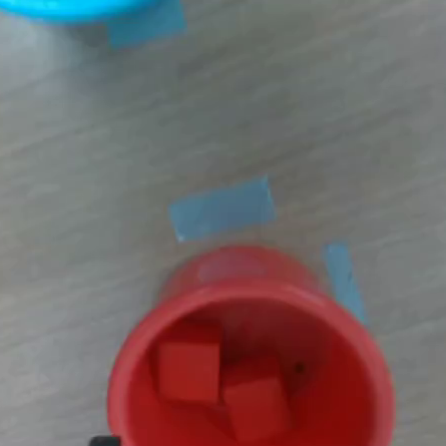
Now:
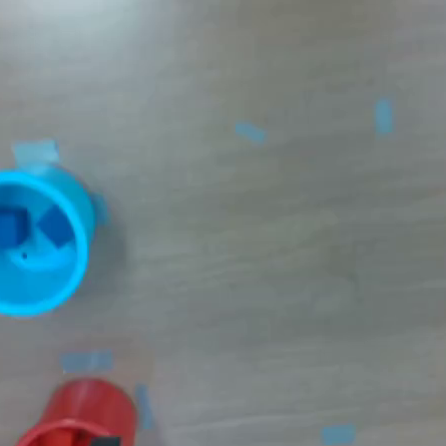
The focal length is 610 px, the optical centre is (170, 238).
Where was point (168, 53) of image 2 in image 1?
out of view
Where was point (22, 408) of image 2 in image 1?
[109, 328]
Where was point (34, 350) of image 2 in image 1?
[118, 205]
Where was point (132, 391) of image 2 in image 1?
[317, 262]
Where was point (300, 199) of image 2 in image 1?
out of view
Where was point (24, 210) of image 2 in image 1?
out of view
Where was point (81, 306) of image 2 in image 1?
[201, 93]
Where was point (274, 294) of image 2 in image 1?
out of view
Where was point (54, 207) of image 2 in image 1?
out of view
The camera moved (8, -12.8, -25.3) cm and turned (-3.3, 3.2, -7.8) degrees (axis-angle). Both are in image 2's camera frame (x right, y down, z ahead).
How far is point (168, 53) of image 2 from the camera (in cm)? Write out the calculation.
In image 1: out of view, so can't triangulate
Depth ≈ 43.2 cm
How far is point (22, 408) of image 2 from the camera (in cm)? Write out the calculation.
In image 1: (109, 328)
Lens distortion: small
Without the rotation = (109, 328) rotated by (3.3, -3.2, 7.8) degrees = (66, 282)
Disparity in y = 282 − 408 = -126 px
Pixels from centre = 282 − 238 = 44 px
Depth = (focal length × move down − pixels from centre × move ahead) ÷ disparity = (610 × (-12.8) − 44 × (-25.3)) ÷ (-126) = (-7808 − (-1113.2)) ÷ (-126) = -6694.8 ÷ (-126) = 53.1 cm
